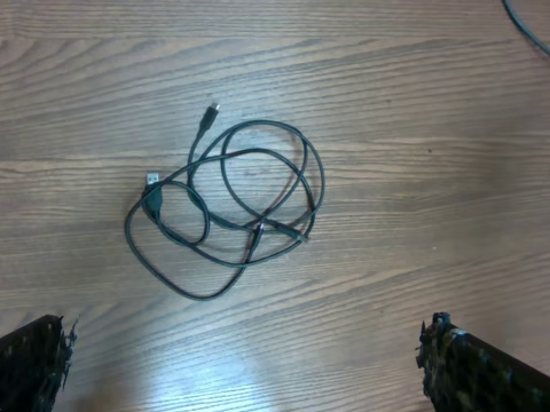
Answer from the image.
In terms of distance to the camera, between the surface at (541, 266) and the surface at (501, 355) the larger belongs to the surface at (541, 266).
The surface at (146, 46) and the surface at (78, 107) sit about 9.6 cm from each other.
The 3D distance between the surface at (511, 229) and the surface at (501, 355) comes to 51.7 cm.
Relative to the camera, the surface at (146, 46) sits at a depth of 38.8 cm.
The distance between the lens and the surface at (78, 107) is 37.5 cm.
